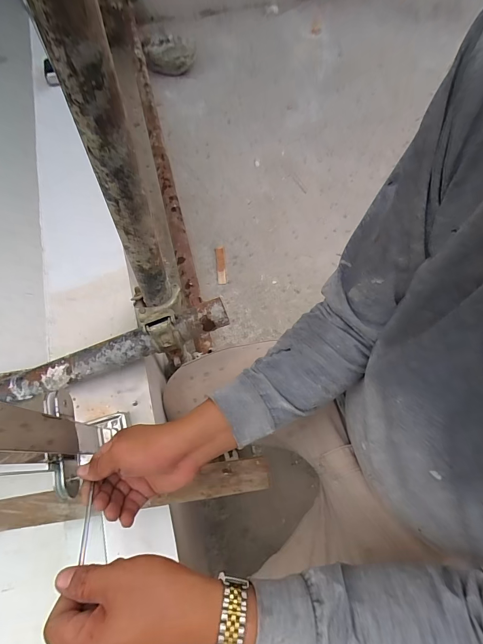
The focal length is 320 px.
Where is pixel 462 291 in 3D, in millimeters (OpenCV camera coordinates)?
(156, -21, 233)

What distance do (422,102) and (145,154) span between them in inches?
45.44

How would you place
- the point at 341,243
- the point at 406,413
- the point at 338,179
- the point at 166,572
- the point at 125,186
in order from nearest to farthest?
the point at 166,572 → the point at 406,413 → the point at 125,186 → the point at 341,243 → the point at 338,179

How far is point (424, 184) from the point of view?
0.811ft

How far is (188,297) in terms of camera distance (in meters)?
0.845

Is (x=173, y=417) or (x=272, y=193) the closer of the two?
(x=173, y=417)

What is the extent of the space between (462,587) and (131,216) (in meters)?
0.471

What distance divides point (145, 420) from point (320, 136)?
1.227m

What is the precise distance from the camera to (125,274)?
587mm

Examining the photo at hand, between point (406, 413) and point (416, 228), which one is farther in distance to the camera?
point (406, 413)

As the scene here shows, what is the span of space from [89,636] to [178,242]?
830 mm

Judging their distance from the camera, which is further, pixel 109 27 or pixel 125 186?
pixel 109 27

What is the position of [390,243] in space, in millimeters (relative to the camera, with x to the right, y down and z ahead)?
(130, -68, 287)

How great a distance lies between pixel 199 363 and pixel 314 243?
2.057ft

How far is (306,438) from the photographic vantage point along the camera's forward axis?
1.598ft

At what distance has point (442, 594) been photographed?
0.817ft

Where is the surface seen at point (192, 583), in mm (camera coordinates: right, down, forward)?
(-37, 199, 229)

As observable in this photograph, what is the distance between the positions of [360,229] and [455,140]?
0.407ft

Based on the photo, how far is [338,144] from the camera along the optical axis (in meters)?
1.253

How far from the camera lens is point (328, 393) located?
36.6cm

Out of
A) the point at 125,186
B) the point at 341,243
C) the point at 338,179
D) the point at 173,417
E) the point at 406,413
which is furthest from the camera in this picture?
the point at 338,179

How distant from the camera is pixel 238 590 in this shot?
23.4 cm

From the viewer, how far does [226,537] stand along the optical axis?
27.33 inches
